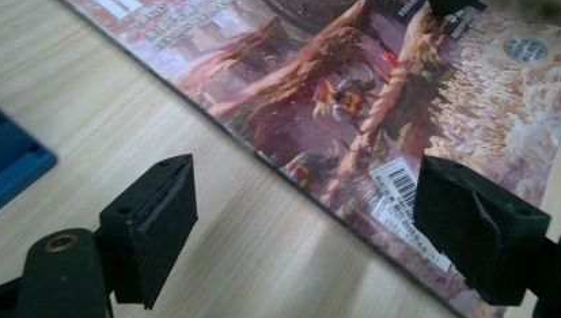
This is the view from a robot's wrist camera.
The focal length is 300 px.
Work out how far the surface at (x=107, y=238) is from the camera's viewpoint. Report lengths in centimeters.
6.0 cm.
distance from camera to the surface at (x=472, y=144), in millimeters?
151 mm.
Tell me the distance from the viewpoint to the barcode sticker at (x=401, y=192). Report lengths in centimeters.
13.3 cm.
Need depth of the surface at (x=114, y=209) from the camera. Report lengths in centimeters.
6.2 cm.
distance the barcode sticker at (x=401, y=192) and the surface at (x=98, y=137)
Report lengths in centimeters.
13.4 cm.
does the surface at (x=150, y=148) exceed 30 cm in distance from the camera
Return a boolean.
False
